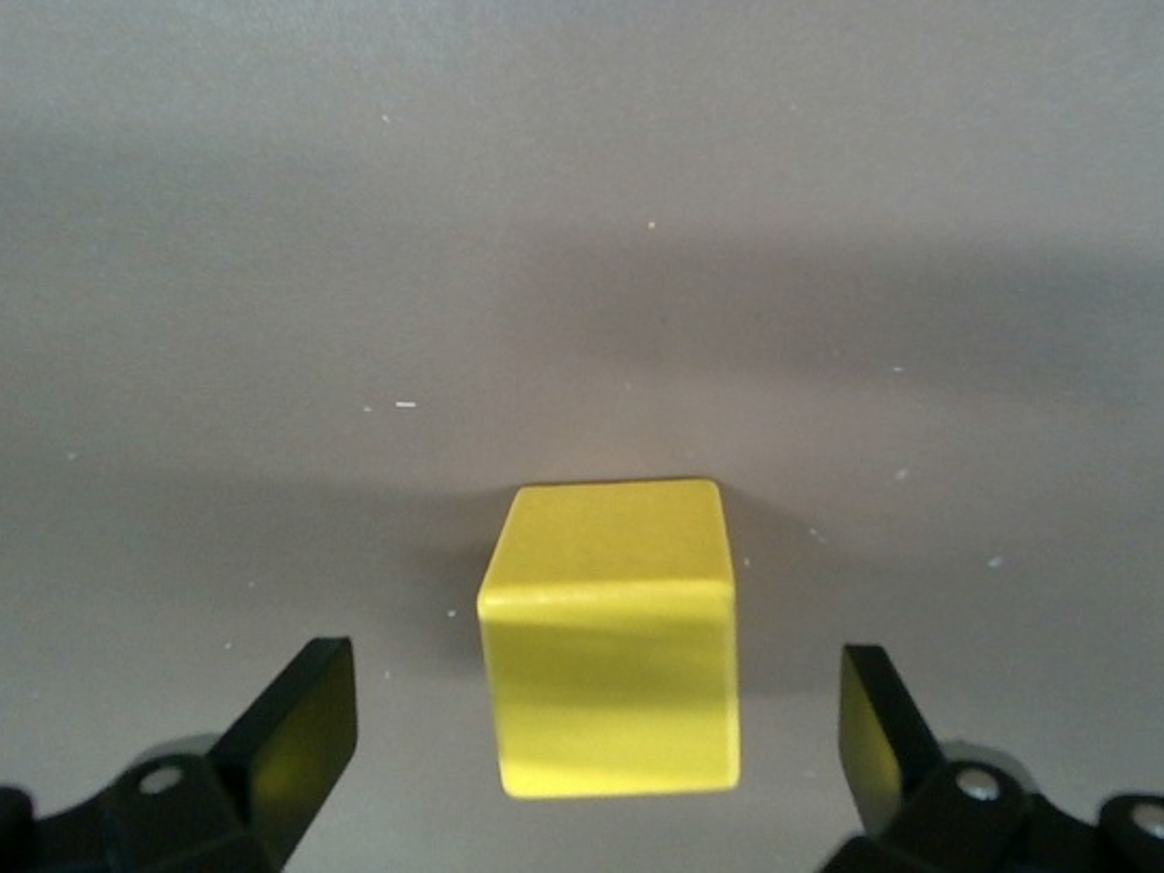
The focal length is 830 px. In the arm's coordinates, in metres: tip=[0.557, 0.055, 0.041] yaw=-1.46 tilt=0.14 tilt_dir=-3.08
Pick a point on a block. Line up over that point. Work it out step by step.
Block: pixel (615, 670)
Where the gripper would land: (605, 664)
Gap right in the image ≈ 0.002 m
Gap up in the image ≈ 0.002 m
Image right, in the arm's axes = (cos(yaw), sin(yaw)) = (cos(-1.46), sin(-1.46)) = (0.111, -0.994)
Image up, in the arm's axes = (-sin(yaw), cos(yaw)) = (0.994, 0.111)
Move = gap right · image right + gap up · image up = 0.002 · (0.111, -0.994) + 0.002 · (0.994, 0.111) = (0.002, -0.002) m
Target = tip + move = (0.557, 0.055) + (0.002, -0.002) = (0.559, 0.053) m
Distance to move = √(0.002² + (-0.002)²) = 0.003 m
Lined up before moving (within 0.02 m)? 0.003 < 0.02, so yes
